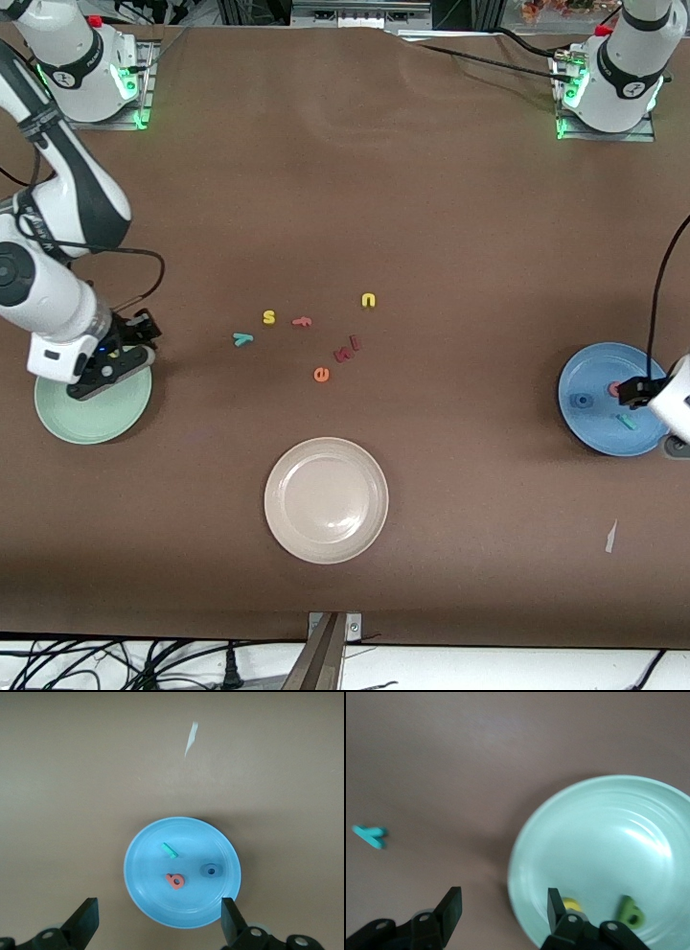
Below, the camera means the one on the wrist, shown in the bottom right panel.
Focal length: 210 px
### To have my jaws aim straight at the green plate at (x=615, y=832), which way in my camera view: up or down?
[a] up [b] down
a

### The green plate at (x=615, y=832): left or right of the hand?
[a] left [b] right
b

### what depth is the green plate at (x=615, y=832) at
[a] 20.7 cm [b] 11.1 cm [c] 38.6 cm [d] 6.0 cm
a

